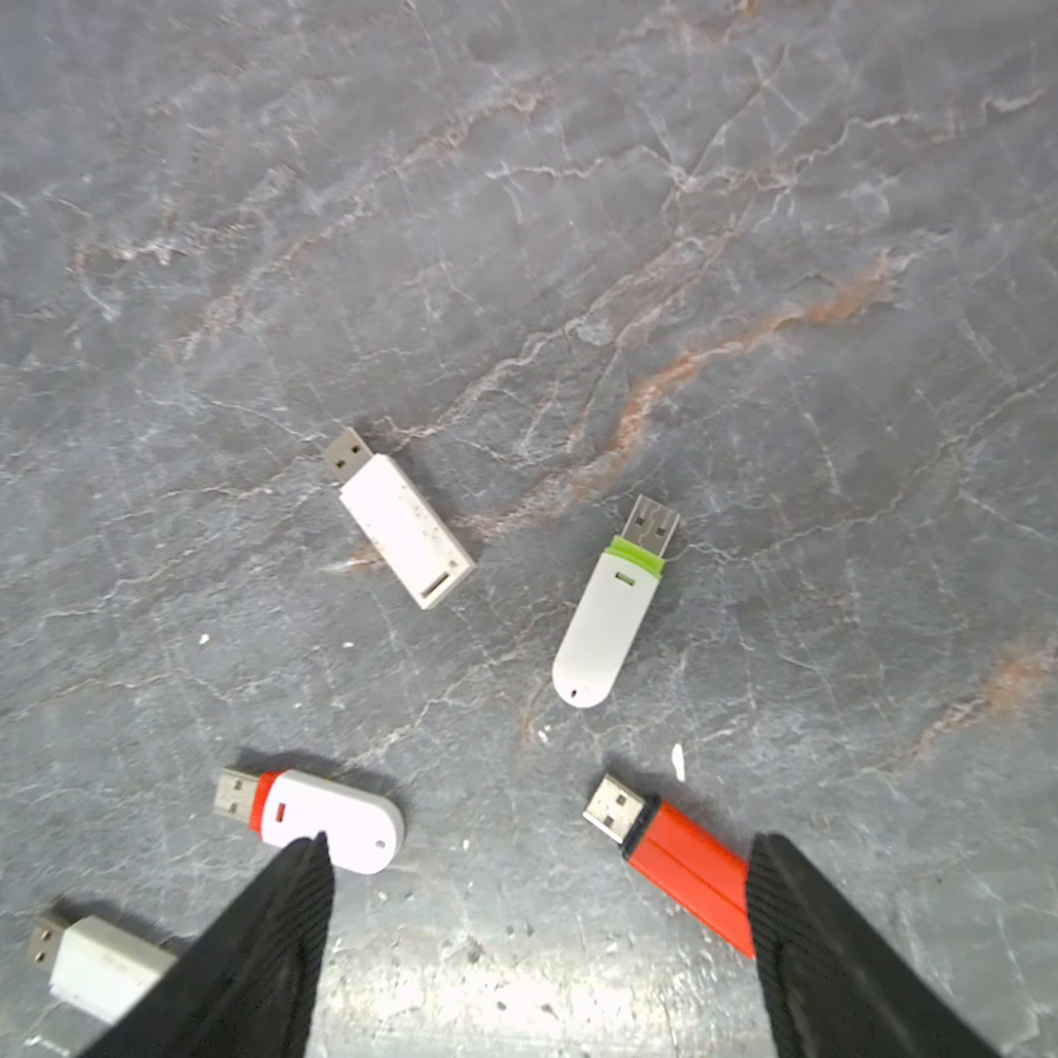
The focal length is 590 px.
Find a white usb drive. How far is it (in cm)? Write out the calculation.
Pixel: (607, 619)
Endpoints: (569, 702), (658, 503)
Size in pixels = √((658 − 569)² + (702 − 503)²) = 218 px
Real size ≈ 5.5 cm
Distance from the camera = focal length × real size / size in pixels = 590 × 5.5 / 218 = 14.9 cm
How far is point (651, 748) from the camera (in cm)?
15.9
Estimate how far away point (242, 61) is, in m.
0.196
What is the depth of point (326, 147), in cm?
18.8
